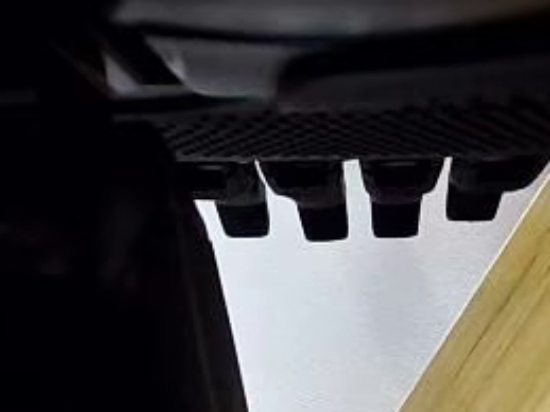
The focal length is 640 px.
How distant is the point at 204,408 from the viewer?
63 millimetres

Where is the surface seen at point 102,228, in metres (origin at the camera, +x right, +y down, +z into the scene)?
(-0.014, 0.002, 0.055)

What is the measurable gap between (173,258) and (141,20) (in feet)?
0.069

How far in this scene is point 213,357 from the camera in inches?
2.61

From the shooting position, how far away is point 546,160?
93mm

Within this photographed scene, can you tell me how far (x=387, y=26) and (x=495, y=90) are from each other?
14 mm

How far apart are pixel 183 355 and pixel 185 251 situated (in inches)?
0.41

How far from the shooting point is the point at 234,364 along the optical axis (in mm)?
74

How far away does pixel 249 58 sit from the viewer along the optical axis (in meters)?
0.058

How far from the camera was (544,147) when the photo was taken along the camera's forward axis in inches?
2.87

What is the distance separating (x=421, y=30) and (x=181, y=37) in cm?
2.0

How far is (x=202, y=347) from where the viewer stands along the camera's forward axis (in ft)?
0.212

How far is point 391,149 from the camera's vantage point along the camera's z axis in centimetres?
7.7

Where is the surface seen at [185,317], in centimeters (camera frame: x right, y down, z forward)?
(-0.9, 1.1, 6.2)

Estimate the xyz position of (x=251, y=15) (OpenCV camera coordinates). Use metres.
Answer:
(-0.002, -0.015, 0.055)

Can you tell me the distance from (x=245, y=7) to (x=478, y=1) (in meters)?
0.019

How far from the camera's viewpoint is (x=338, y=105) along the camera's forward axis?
0.208 ft
